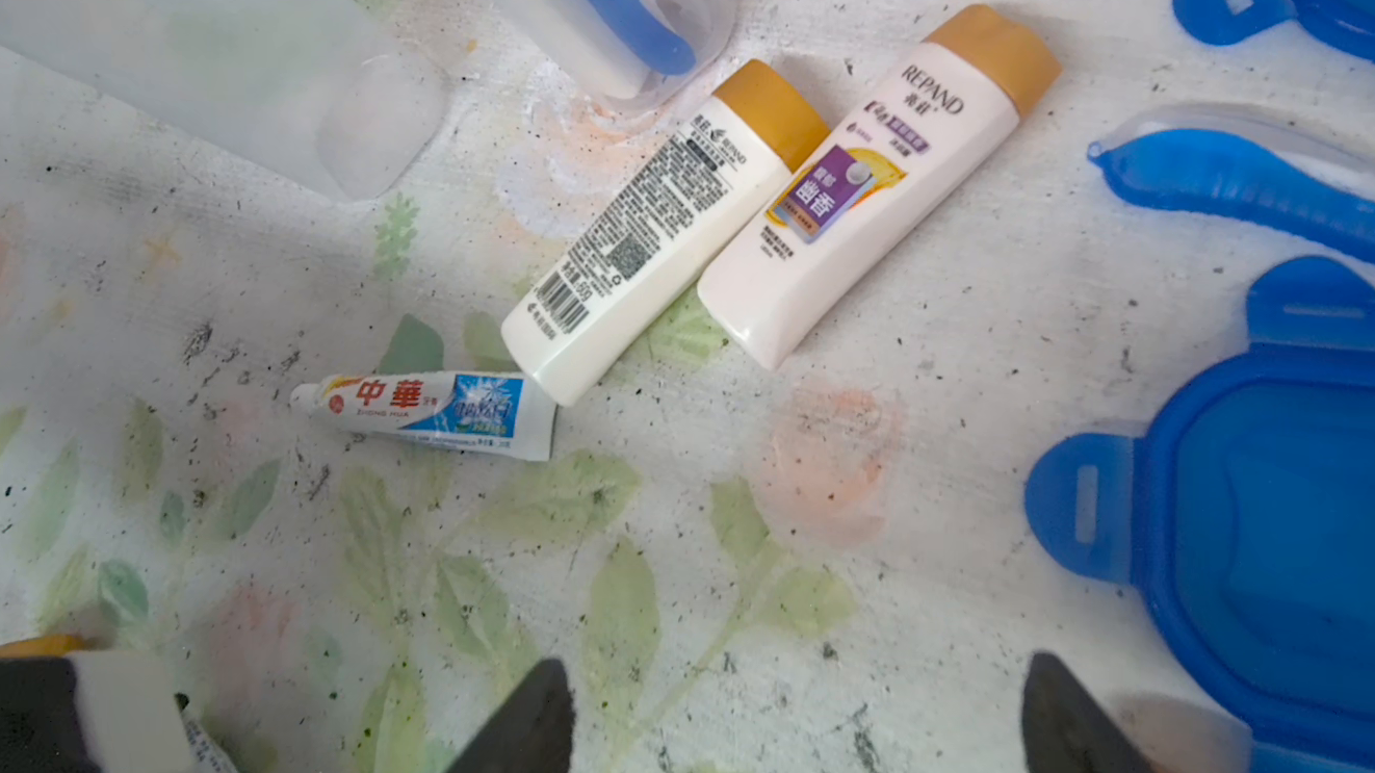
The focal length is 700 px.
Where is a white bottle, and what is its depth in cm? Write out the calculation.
Location: (938, 113)
Opposite edges: (723, 328), (1025, 27)
Apparent span = sqrt((1025 - 723)^2 + (328 - 27)^2) = 426 px
Actual span: about 11.8 cm
Distance from the camera = focal length * actual span / apparent span = 700 * 11.8 / 426 = 19.4 cm
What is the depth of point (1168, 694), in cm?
16.7
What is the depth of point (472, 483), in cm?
24.2
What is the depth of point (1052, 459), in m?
0.186
